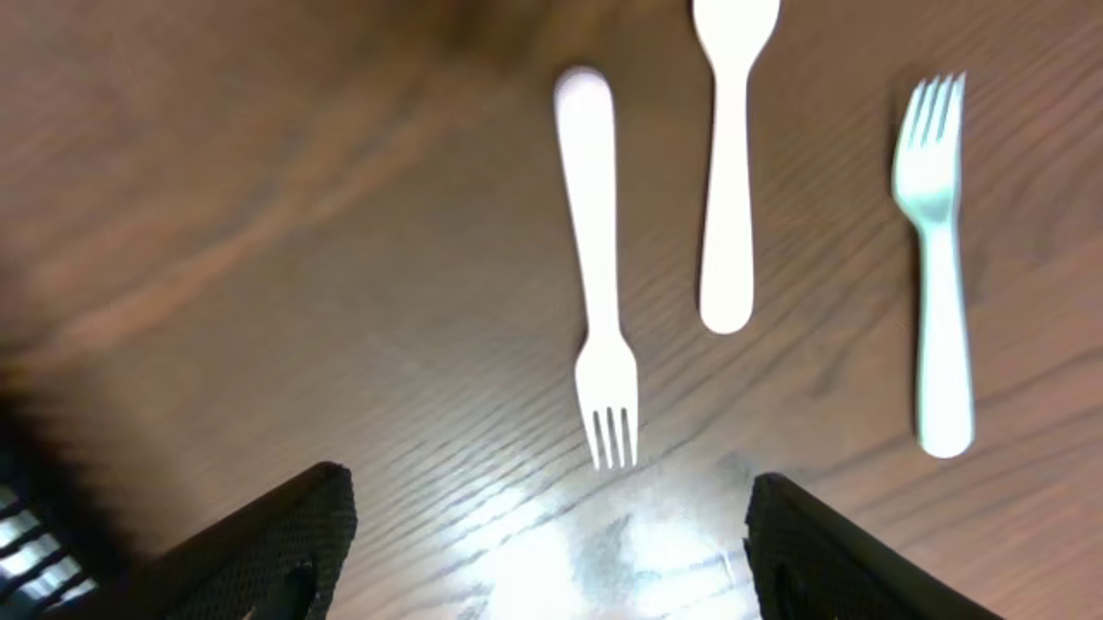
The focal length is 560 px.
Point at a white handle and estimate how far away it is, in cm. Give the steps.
Pixel: (583, 97)
Edge pixels: (581, 67), (599, 330)
Apparent size = √((599 - 581)² + (330 - 67)²) = 264 px
Real size ≈ 10.5 cm
Depth = focal length × real size / apparent size = 560 × 10.5 / 264 = 22.3 cm
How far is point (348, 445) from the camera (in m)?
0.24
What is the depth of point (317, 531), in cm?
8.5
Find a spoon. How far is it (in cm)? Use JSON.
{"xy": [726, 283], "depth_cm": 23.3}
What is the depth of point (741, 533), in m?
0.26
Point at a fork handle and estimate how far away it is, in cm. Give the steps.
Pixel: (943, 390)
Edge pixels: (946, 224), (946, 457)
Apparent size = 457 - 224 = 233 px
Real size ≈ 10.3 cm
Depth = focal length × real size / apparent size = 560 × 10.3 / 233 = 24.8 cm
